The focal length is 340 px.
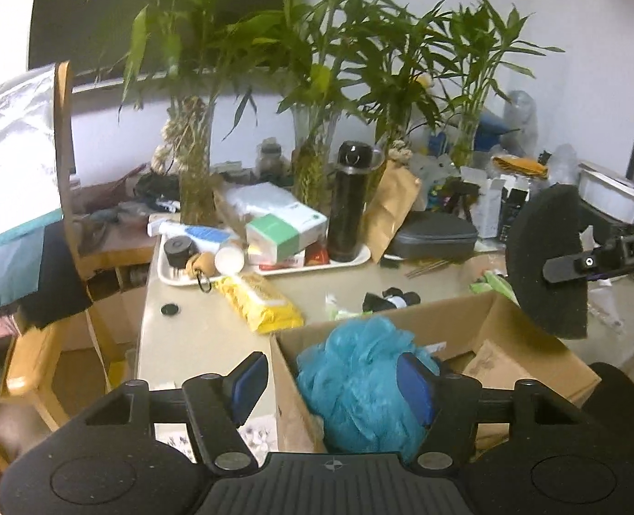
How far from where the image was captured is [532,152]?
1.317 m

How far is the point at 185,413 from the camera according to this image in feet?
0.281

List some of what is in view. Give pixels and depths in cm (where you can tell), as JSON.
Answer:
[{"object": "teal mesh bath pouf", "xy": [363, 383]}, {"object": "black flask", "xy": [350, 200], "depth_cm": 63.4}, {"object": "yellow packet", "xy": [262, 301], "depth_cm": 48.4}, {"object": "open cardboard box", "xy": [446, 319], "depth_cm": 33.0}, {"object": "white tray", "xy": [262, 269]}]

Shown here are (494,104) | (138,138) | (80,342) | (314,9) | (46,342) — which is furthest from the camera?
(494,104)

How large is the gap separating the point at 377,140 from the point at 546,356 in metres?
0.701

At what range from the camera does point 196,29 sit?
0.494 m

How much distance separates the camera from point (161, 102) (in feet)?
3.349

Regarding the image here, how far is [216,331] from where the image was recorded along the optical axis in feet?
1.625

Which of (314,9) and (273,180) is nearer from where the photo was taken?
(314,9)

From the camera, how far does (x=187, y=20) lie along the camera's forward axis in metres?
0.484

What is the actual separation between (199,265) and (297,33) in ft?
1.590

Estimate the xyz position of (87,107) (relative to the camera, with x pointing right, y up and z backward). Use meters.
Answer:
(-0.806, 0.540, -0.916)

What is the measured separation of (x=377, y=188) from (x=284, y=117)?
0.582m

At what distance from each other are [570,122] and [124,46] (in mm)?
1764

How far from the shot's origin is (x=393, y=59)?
75.3 centimetres

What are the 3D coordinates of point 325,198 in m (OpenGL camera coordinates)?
(0.020, 0.134, -0.769)

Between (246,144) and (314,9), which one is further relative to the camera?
(246,144)

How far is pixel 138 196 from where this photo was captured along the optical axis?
904 millimetres
